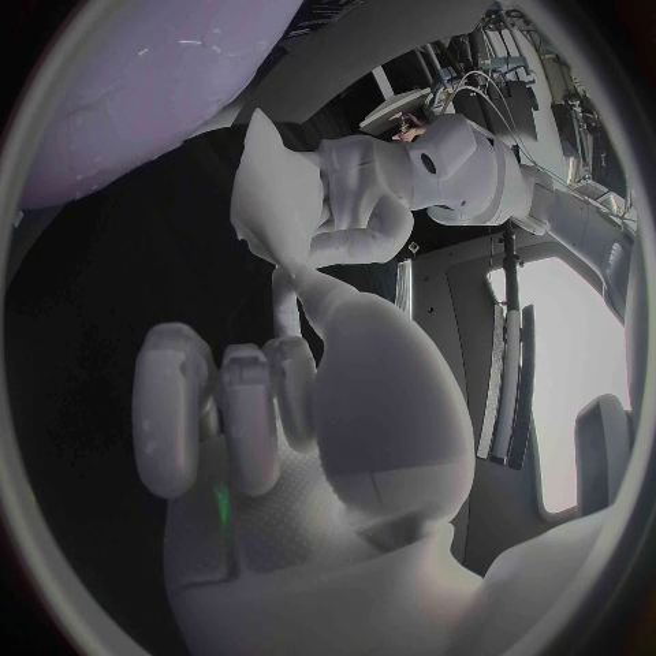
Estimate the camera's range to the surface at <468, 330>. I need it in metres. Use a full sentence.
The depth of the surface at <468, 330> is 1.40 m.
does the camera sit more than 1.1 m from the surface at <193, 208>
No.
Is the surface at <458, 261> nearer than 1 m to the camera or not?
No.
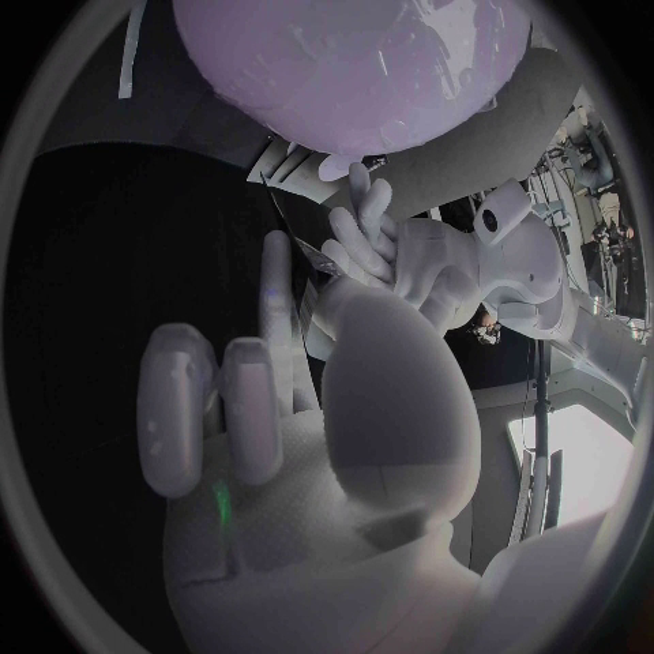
Estimate the camera's range to the surface at <384, 142>. I need it in metres. Use a full sentence.
The depth of the surface at <384, 142> is 0.06 m.
does the camera sit more than 0.048 m from the surface at <314, 126>
Yes.
Is the surface at <274, 162> nearer than 0.58 m to the camera or not?
Yes.
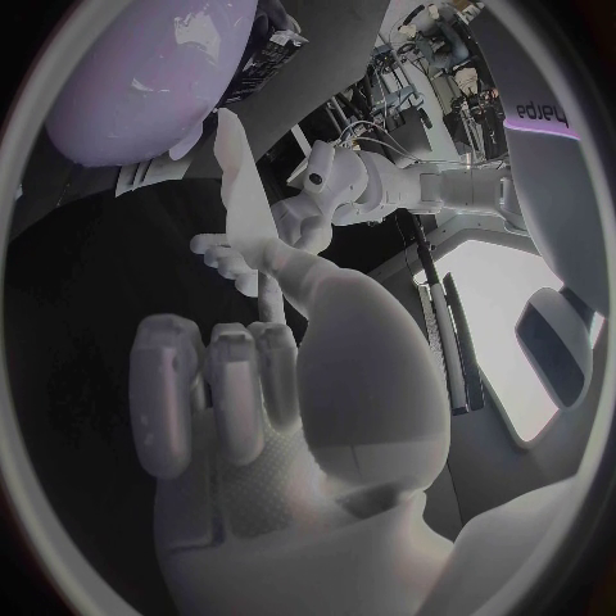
Estimate the camera's range to the surface at <213, 286>. I need it in metres. Use a full sentence.
The depth of the surface at <213, 286> is 0.75 m.
does the camera sit more than 0.6 m from the surface at <298, 131>
Yes.
Is the surface at <366, 236> nearer than 4 m to the camera or not?
Yes.
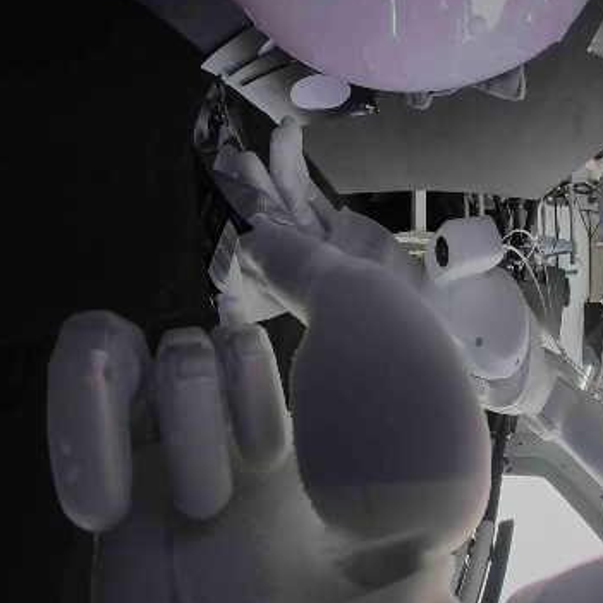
Estimate the camera's range to the surface at <141, 274>. I need it in metres. Use a full sentence.
The depth of the surface at <141, 274> is 0.46 m.
does the camera sit more than 0.1 m from the surface at <234, 54>
Yes.
Is the surface at <253, 54> nearer than 0.5 m to the camera or not?
Yes.
